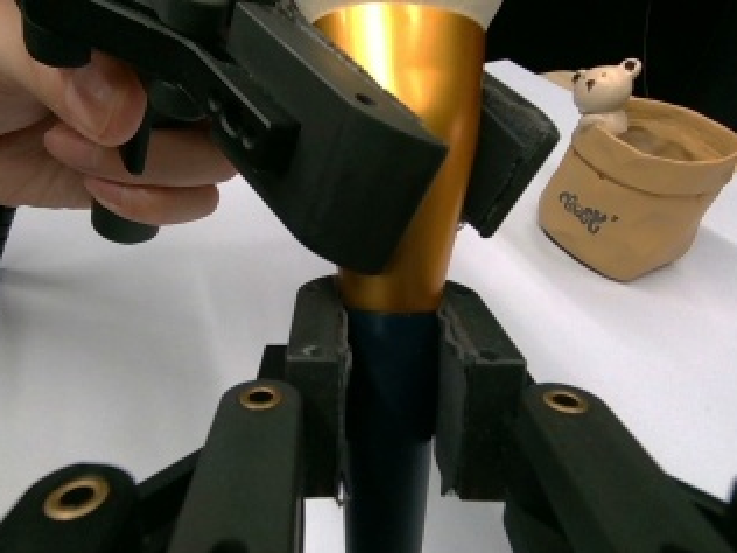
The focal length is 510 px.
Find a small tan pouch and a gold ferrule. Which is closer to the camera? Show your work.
Small tan pouch: pixel (630, 192), depth ≈ 25.4 cm
Gold ferrule: pixel (413, 43), depth ≈ 7.1 cm
Comparison: 7.1 < 25.4
Closer to the camera: gold ferrule
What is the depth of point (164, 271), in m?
0.301
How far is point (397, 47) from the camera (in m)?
0.071
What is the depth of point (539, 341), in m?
0.254
